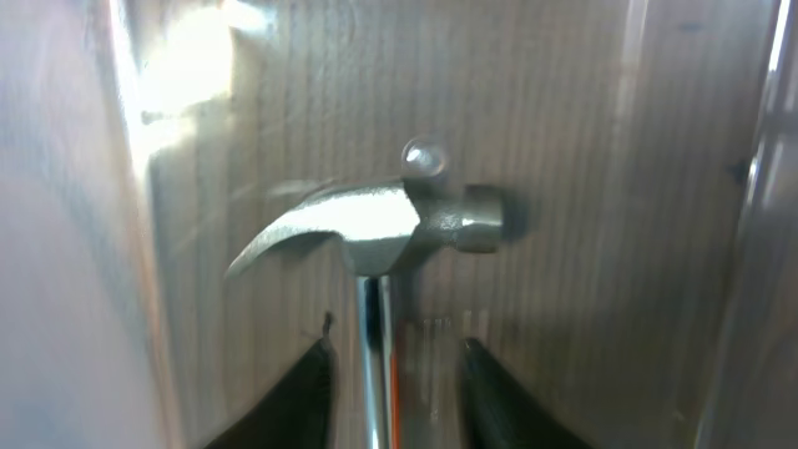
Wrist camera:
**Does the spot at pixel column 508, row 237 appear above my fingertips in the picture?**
yep

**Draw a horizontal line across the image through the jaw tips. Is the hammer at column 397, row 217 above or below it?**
above

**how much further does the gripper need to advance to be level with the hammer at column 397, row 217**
1.9 centimeters

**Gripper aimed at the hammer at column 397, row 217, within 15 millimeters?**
nope

